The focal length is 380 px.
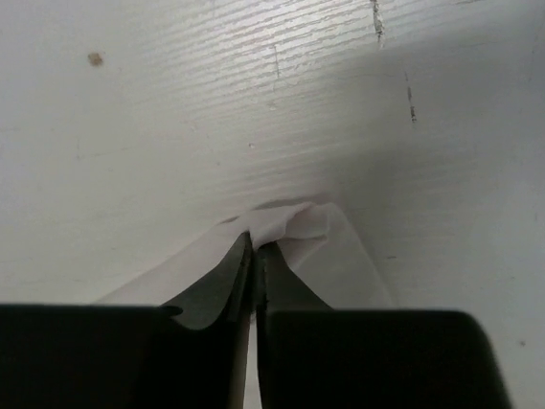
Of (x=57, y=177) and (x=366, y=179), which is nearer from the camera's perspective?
(x=366, y=179)

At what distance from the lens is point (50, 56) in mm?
155

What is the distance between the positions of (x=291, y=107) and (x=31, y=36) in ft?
0.369

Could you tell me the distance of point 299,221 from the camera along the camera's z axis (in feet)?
0.515

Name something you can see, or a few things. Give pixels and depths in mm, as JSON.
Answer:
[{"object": "white cloth", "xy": [297, 222], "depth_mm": 157}]

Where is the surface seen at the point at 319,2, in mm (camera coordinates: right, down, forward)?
(16, -71, 130)

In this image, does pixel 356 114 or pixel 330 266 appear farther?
pixel 330 266

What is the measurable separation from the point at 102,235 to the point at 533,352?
0.662ft

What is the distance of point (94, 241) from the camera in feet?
0.602

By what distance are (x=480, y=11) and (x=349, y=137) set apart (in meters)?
0.059

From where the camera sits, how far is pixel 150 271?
183 mm

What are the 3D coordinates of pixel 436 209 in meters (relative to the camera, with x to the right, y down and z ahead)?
(0.064, 0.002, 0.147)

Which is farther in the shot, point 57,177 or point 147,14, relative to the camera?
point 57,177

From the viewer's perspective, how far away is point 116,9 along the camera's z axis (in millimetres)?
143

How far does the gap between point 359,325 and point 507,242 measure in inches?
5.56

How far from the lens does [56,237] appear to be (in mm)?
187

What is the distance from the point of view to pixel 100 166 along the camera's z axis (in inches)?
6.63

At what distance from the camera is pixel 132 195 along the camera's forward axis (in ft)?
0.560
